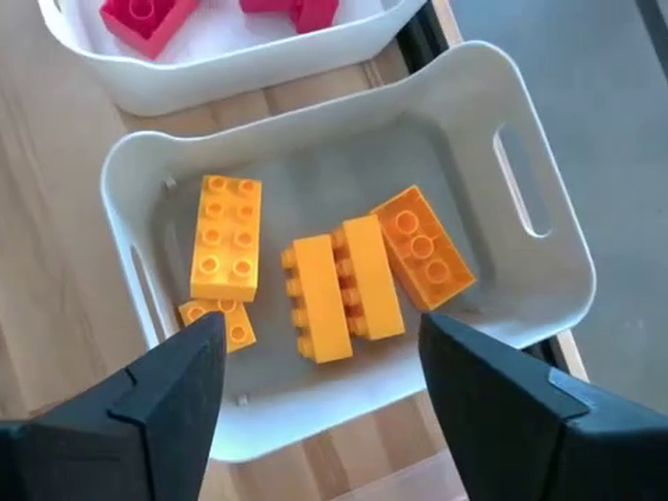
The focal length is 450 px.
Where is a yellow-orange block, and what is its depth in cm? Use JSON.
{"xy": [435, 277], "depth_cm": 25.5}
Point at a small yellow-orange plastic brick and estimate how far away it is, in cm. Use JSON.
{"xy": [308, 263], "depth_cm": 23.4}
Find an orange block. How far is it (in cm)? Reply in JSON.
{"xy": [237, 337], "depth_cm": 23.5}
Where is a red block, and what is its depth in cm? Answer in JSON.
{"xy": [144, 21], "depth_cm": 24.6}
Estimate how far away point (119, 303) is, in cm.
25.2
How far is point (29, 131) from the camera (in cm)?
25.5
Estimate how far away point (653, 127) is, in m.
1.33
